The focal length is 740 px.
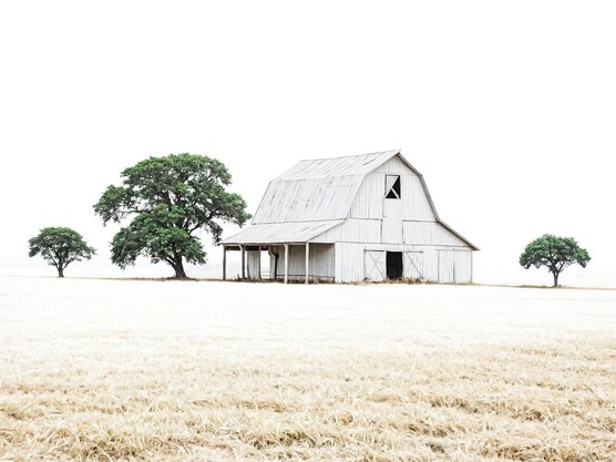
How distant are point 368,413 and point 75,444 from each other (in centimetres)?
223

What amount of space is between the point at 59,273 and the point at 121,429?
192 ft

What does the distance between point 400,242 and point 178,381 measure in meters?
39.8

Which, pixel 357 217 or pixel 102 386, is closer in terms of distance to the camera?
pixel 102 386

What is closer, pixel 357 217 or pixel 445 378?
pixel 445 378

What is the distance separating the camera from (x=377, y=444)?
5.13m

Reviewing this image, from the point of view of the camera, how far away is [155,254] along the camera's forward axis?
50.8 m

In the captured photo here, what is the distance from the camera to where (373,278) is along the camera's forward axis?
147ft

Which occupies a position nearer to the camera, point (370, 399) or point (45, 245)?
point (370, 399)

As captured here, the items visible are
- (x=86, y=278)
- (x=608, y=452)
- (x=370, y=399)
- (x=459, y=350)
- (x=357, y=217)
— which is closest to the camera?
(x=608, y=452)

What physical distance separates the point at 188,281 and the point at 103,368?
3836 cm

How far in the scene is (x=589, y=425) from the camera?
5.79 meters

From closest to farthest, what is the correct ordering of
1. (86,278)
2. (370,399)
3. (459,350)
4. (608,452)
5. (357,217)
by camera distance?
(608,452)
(370,399)
(459,350)
(357,217)
(86,278)

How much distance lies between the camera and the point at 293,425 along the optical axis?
553 cm

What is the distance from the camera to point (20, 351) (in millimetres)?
9826

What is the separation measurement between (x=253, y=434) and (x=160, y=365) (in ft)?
11.2

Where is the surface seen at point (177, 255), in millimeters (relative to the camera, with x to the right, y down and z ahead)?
(-9110, 1706, 51914)

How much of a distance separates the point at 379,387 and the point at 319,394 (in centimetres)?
77

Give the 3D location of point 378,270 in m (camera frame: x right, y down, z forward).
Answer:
(4.30, 2.43, 45.19)

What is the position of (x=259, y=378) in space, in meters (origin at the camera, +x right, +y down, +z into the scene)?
(-0.49, 1.51, 7.61)

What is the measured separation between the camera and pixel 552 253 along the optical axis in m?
51.9

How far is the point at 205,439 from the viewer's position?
5263 millimetres

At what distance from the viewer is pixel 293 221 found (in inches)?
1977
